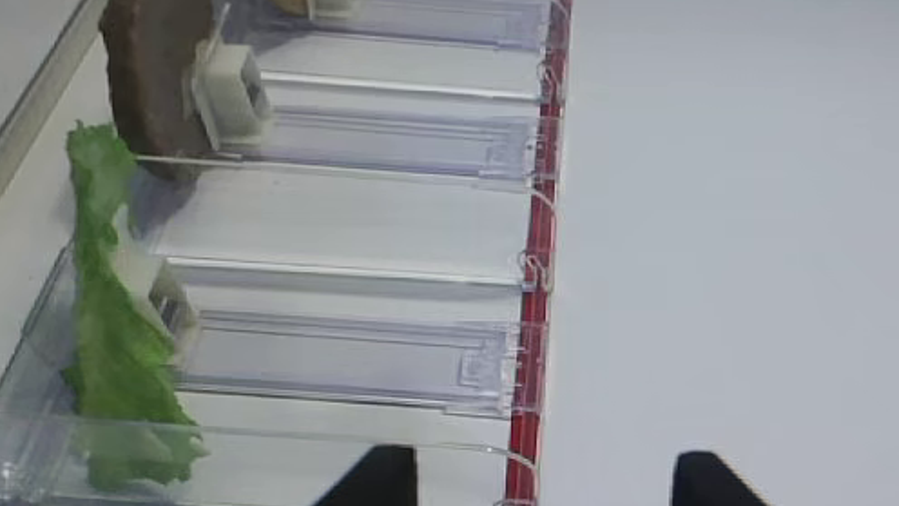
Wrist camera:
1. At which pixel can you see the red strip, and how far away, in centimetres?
(524,450), 31.8 cm
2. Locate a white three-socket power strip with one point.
There isn't a white three-socket power strip in this view.
